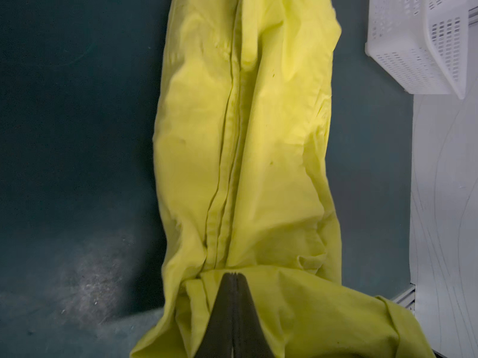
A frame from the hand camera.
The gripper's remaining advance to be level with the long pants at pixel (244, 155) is 10.9 cm.
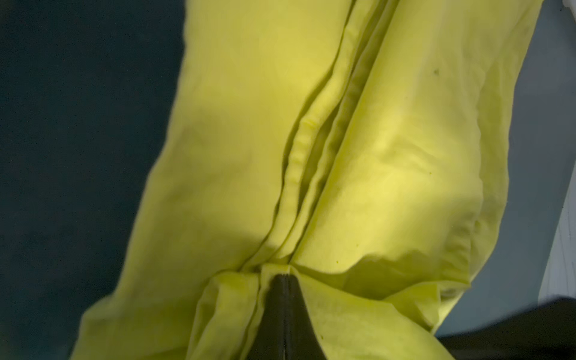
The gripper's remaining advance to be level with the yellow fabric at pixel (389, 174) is 3.3 cm.
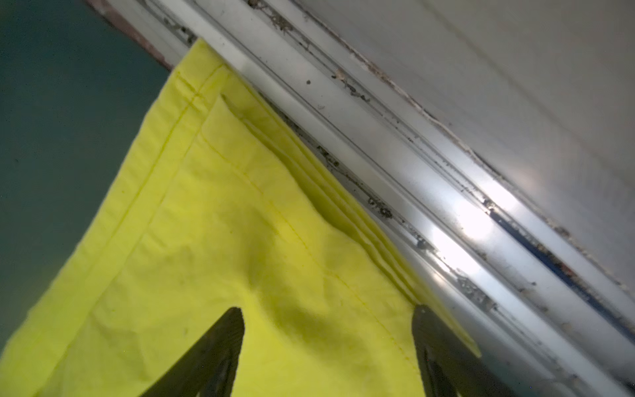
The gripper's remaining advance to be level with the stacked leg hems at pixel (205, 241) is 3.2 cm.
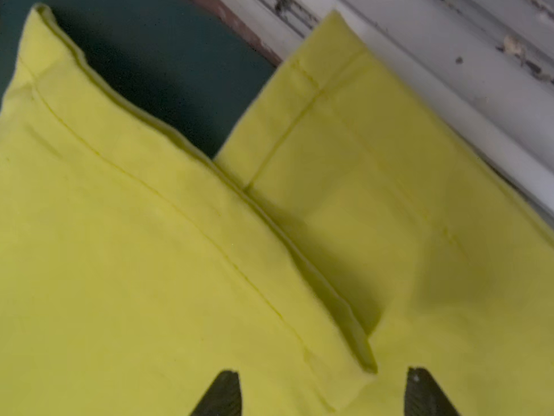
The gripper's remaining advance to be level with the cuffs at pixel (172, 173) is 5.7 cm.
